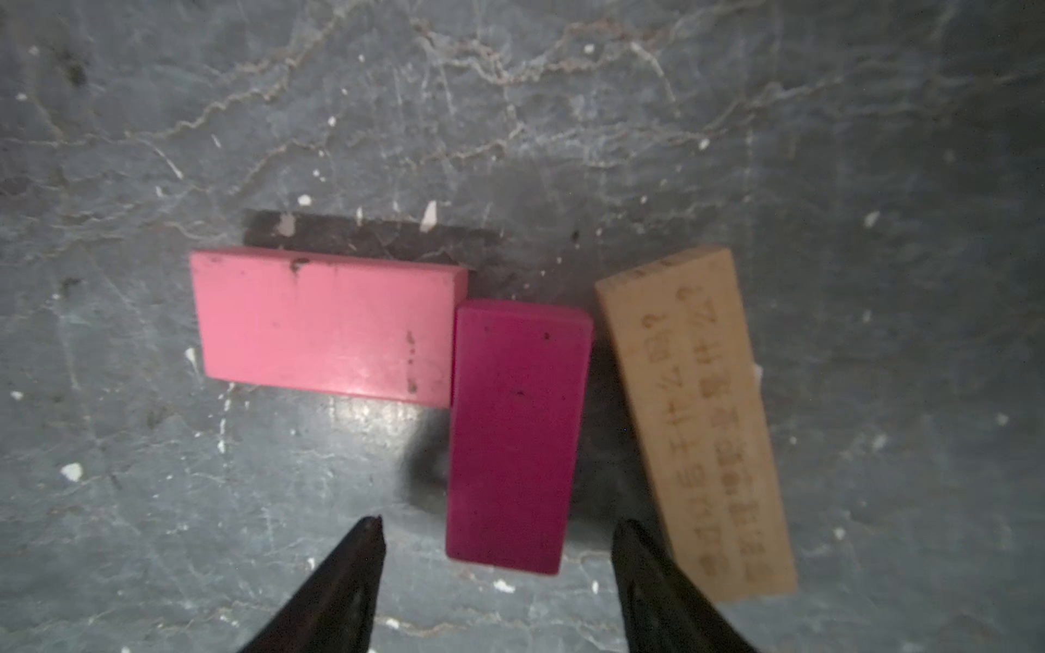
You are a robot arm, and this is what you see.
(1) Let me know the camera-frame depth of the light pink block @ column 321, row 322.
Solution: 8.1 cm.
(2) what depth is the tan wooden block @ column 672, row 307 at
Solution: 7.2 cm.
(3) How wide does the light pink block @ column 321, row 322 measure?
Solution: 2.9 cm.
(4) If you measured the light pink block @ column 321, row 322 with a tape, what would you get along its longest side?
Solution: 6.0 cm.
